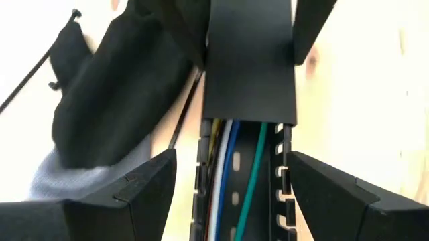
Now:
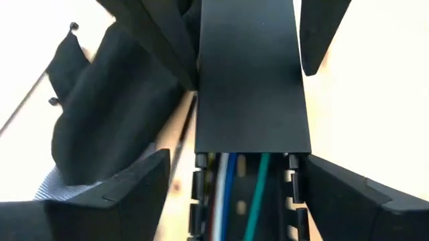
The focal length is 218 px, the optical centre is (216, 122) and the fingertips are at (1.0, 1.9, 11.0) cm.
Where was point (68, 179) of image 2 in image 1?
[67, 162]
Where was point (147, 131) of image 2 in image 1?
[146, 121]
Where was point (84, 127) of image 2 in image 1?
[84, 114]
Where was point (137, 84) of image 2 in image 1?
[138, 74]
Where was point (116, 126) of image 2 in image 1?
[117, 115]
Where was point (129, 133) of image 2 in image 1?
[129, 123]
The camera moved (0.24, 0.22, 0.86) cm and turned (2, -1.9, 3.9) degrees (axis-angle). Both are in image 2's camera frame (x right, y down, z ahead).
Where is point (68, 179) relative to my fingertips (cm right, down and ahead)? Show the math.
Match in image 1: (67, 162)
Lens distortion: small
With the camera's turn undone = (67, 162) rotated by (-2, 1.9, -3.9) degrees = (80, 179)
Shift in x = 80 - 68 = 12 px
Pixels from centre = 80 - 216 = -136 px
Depth = (focal length * move right - pixels from centre * move ahead) / shift = (218 * 0.24 - (-136) * 0.86) / 12 = (52.32 - (-116.96)) / 12 = 169.28 / 12 = 14.1 cm
Right of the camera = (x - centre x) * depth / focal length = (68 - 216) * 14.1 / 218 = -9.6 cm
Down from the camera = (y - centre y) * depth / focal length = (179 - 122) * 14.1 / 218 = 3.7 cm
Offset = (right, down, depth) - fingertips = (-9.6, 3.7, 14.1) - (1.0, 1.9, 11.0) = (-10.6, 1.8, 3.1) cm
Would the fingertips close on that exact spot? no
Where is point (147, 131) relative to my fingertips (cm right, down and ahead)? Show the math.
Match in image 1: (146, 121)
Lens distortion: small
With the camera's turn undone = (146, 121) rotated by (-2, 1.9, -3.9) degrees = (154, 133)
Shift in x = 154 - 147 = 7 px, too small to triangulate
Estimated depth: about 14.4 cm
Right of the camera = (x - centre x) * depth / focal length = (147 - 216) * 14.4 / 218 = -4.6 cm
Down from the camera = (y - centre y) * depth / focal length = (131 - 122) * 14.4 / 218 = 0.6 cm
Offset = (right, down, depth) - fingertips = (-4.6, 0.6, 14.4) - (1.0, 1.9, 11.0) = (-5.6, -1.3, 3.4) cm
Would the fingertips close on that exact spot? no
